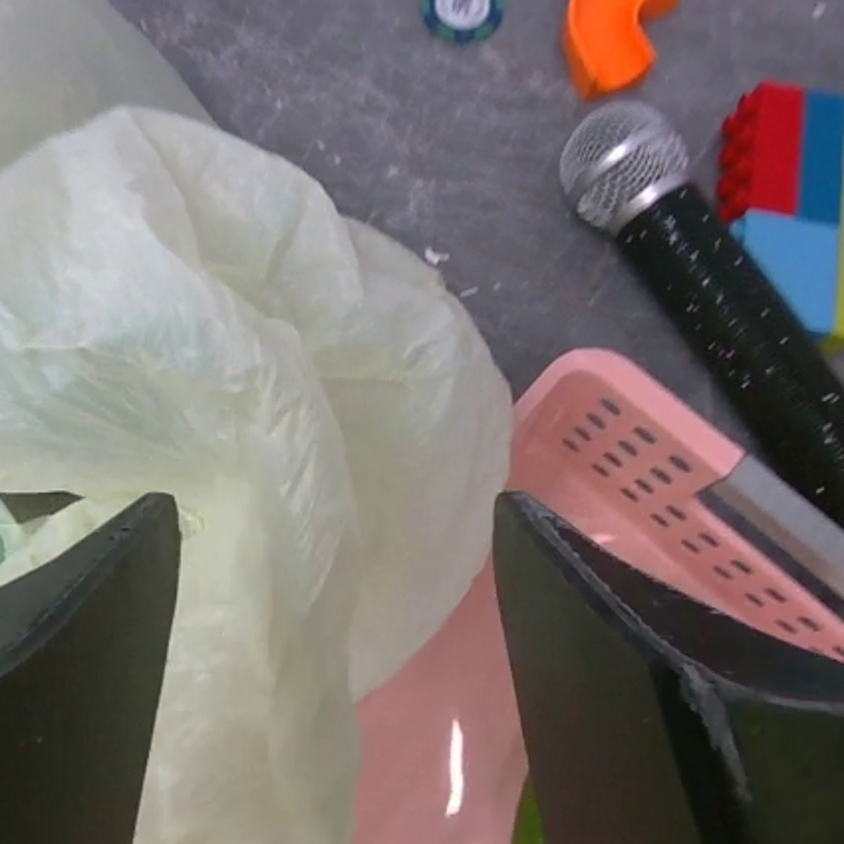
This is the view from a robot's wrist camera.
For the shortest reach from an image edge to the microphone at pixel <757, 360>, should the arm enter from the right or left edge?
Right.
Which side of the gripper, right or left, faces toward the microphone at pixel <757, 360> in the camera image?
Right.
